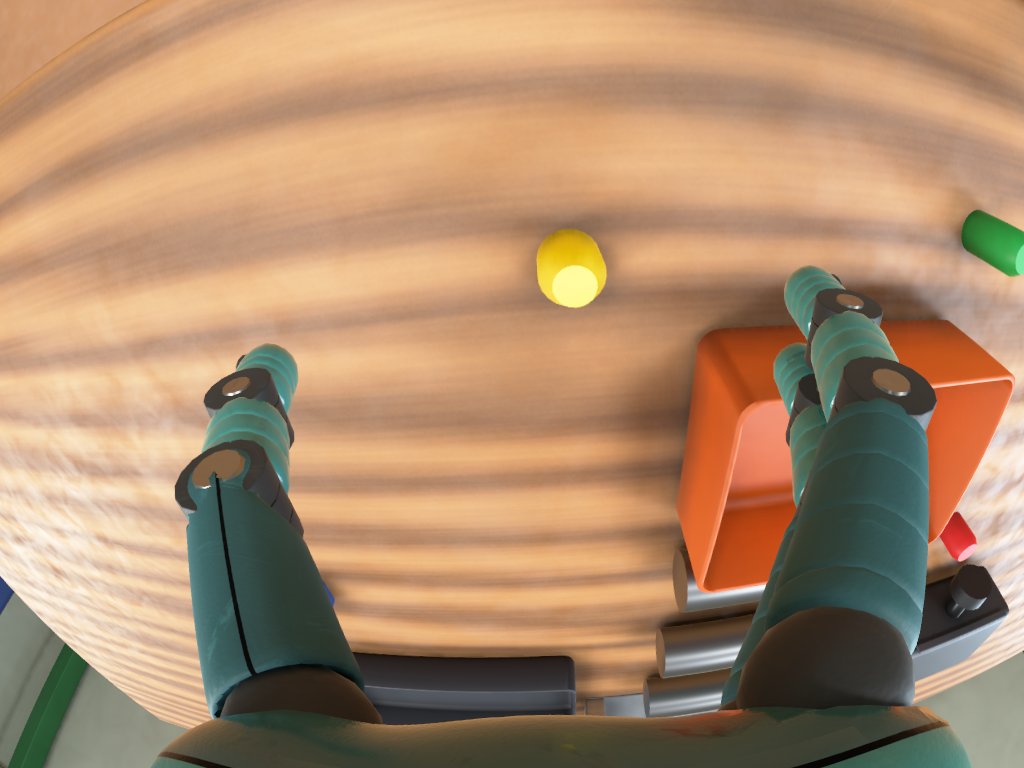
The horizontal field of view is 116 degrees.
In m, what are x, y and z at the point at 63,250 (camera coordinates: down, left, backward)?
(-0.073, 0.246, -0.194)

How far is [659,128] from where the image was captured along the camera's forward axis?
169 millimetres

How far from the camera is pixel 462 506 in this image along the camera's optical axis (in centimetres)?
27.9

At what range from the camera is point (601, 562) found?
305 mm

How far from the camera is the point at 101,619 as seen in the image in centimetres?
44.3

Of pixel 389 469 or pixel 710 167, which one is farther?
pixel 389 469

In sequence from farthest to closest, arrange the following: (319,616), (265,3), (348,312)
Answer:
(348,312) → (265,3) → (319,616)

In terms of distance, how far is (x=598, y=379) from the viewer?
0.231 m

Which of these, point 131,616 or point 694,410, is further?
point 131,616

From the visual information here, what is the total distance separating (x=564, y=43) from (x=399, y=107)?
2.58 inches

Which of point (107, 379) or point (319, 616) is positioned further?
point (107, 379)

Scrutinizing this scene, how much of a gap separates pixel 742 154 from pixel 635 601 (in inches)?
11.53

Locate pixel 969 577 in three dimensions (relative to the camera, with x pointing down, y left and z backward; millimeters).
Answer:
(169, -399, -289)

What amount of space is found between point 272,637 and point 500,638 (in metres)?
0.354

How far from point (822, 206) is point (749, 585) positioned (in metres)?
0.185

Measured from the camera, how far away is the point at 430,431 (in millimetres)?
250

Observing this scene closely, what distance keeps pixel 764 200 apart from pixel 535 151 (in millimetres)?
96

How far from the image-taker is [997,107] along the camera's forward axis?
0.138 meters

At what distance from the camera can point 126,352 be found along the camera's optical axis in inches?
9.00

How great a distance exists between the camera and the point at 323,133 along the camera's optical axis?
0.172 meters

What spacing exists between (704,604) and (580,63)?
0.281 meters

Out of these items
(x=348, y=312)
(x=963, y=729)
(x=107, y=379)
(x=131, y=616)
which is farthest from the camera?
(x=963, y=729)

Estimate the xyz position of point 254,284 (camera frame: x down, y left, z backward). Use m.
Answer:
(-0.045, 0.118, -0.207)
